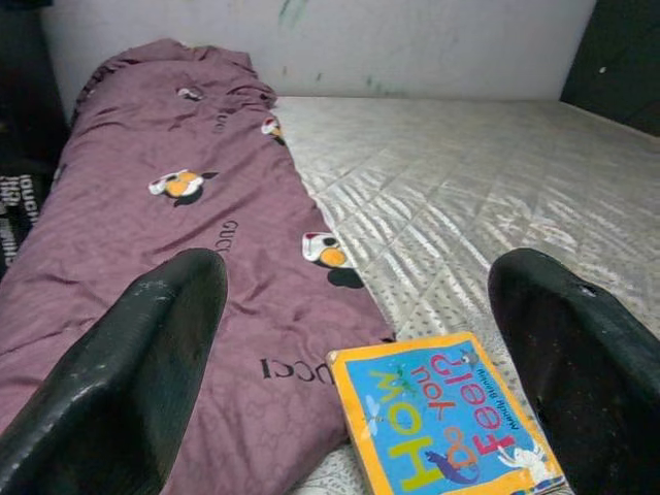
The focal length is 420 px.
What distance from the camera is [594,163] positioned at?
109.0 centimetres

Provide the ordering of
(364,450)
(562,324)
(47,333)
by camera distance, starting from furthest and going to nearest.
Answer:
(47,333), (364,450), (562,324)

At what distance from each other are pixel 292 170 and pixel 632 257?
609 mm

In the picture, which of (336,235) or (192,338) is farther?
(336,235)

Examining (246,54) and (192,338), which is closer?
(192,338)

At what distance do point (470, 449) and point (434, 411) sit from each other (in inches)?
1.63

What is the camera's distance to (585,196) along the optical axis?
0.891 m

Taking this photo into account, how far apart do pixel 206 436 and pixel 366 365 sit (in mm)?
164

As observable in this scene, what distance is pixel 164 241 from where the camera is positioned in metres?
0.578

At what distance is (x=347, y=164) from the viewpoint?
91.2 cm

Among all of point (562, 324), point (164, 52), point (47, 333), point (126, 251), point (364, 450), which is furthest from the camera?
point (164, 52)

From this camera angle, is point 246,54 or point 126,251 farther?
point 246,54

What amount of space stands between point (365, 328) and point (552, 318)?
1.317 feet

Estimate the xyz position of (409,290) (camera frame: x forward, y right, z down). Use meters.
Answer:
(0.567, 0.104, 0.057)

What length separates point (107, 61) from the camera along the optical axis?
3.680ft

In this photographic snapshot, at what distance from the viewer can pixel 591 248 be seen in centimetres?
70.3

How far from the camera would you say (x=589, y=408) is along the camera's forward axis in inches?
2.62

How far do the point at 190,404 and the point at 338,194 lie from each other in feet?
2.350

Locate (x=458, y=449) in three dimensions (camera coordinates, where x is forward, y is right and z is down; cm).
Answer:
(35.9, 10.8, 17.3)

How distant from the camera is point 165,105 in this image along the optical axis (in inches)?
38.41

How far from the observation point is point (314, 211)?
26.94 inches

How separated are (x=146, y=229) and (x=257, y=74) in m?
0.867

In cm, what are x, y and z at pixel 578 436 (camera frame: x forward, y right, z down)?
(7.0, 4.1, 3.2)
